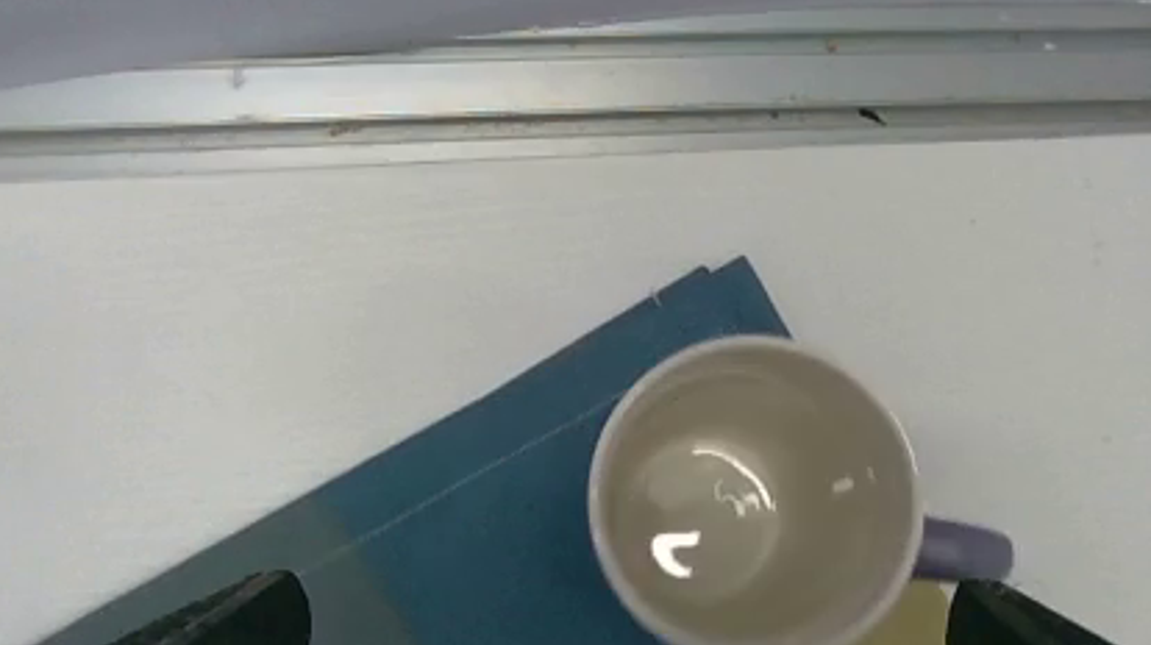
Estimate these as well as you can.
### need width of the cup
roughly 7.6 cm

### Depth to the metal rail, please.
Approximately 36.1 cm.

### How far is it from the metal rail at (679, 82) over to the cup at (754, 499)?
14.1 cm

